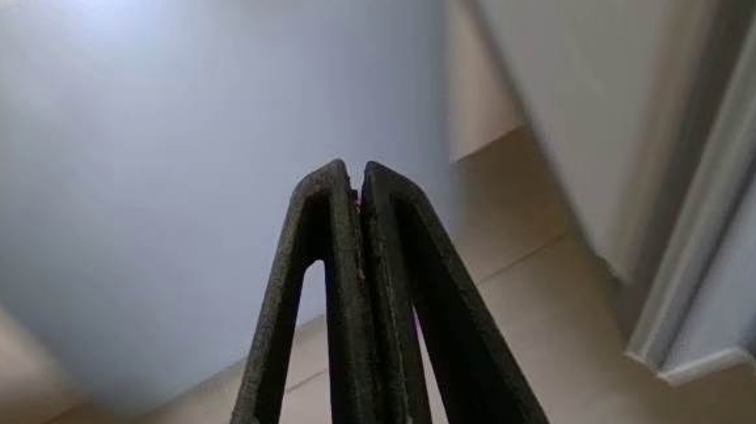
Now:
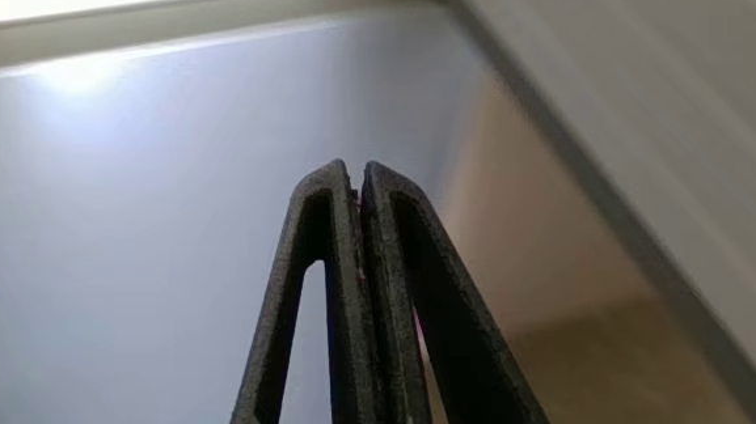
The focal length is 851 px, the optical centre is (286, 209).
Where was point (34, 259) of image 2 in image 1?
[95, 149]
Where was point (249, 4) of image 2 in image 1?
out of view
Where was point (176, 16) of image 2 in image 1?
out of view
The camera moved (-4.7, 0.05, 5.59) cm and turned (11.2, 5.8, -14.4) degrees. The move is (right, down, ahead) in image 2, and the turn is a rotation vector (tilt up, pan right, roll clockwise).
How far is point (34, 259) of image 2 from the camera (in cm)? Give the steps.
Match in image 1: (95, 149)
Lens distortion: small
Without the rotation = (95, 149) rotated by (-11.2, -5.8, 14.4) degrees = (3, 257)
Parallax in x = 3 - 34 = -31 px
Pixels from centre = 3 - 286 = -283 px
Depth = (focal length * move right - pixels from centre * move ahead) / parallax = (851 * (-4.7) - (-283) * 5.59) / (-31) = (-3999.7 - (-1581.97)) / (-31) = -2417.73 / (-31) = 78.0 cm
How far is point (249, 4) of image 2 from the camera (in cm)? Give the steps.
Match in image 1: out of view, so can't triangulate
Depth ≈ 71.1 cm
